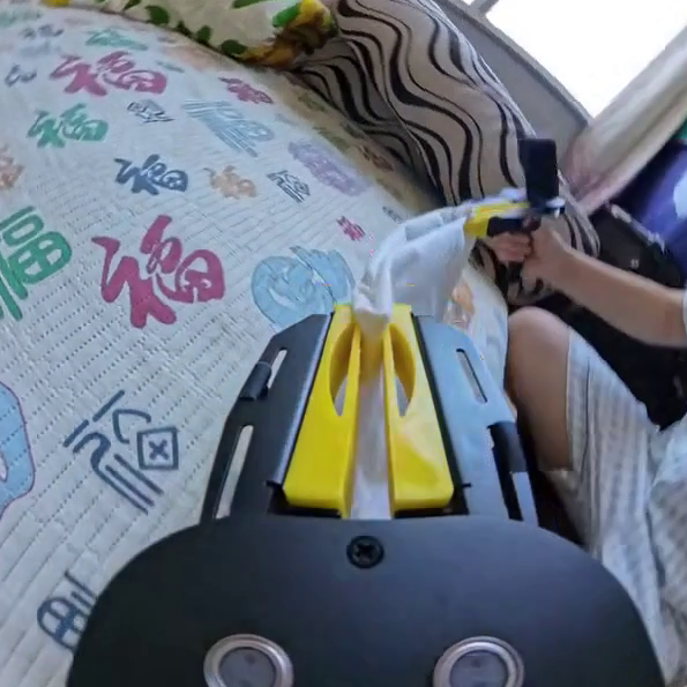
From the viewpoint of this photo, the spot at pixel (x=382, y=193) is 23 in away.
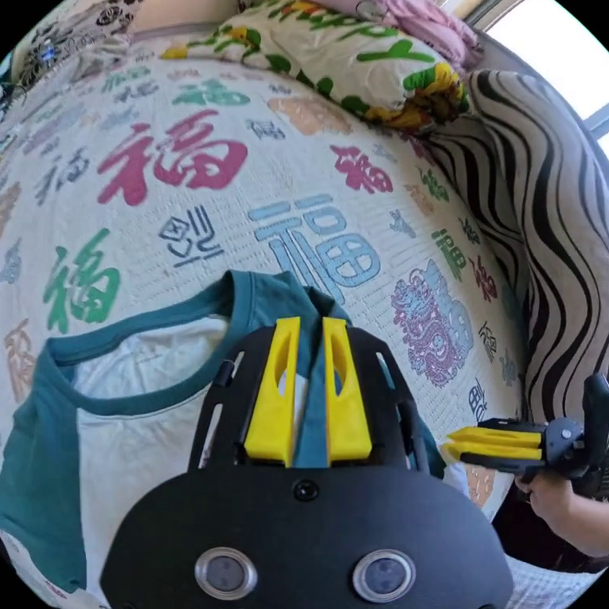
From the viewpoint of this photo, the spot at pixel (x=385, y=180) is 13 in away.
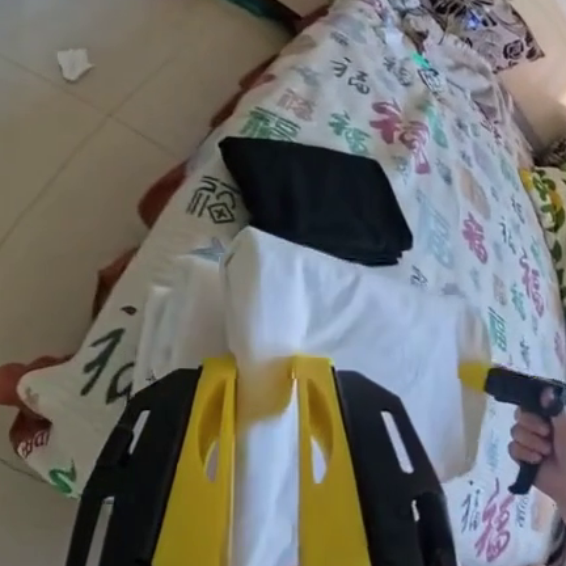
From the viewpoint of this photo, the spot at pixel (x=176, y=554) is 2 in away.
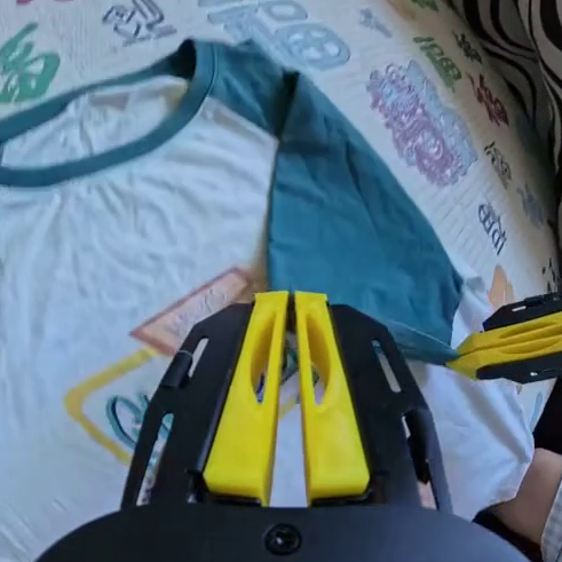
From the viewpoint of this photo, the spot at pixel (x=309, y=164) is 9 in away.
